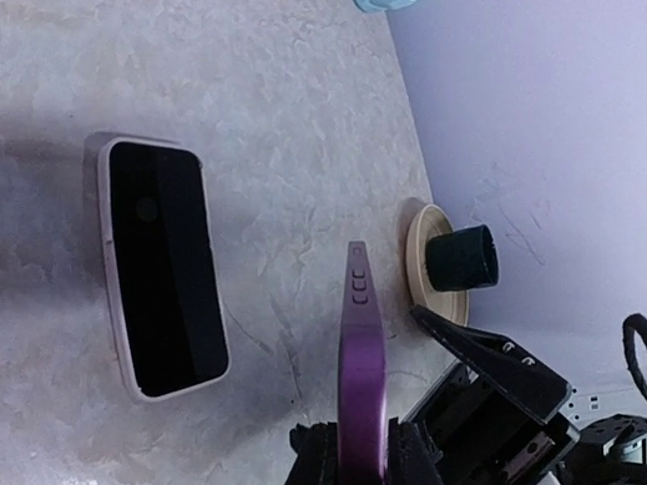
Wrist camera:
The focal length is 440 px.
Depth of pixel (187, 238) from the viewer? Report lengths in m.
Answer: Looks like 0.26 metres.
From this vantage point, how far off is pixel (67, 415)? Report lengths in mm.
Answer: Close to 186 millimetres.
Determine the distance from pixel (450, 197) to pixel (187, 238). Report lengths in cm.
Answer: Roughly 60 centimetres.
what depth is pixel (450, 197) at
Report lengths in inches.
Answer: It's about 30 inches away.
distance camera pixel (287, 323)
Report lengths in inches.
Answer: Its depth is about 14 inches.
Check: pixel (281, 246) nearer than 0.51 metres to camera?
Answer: Yes.
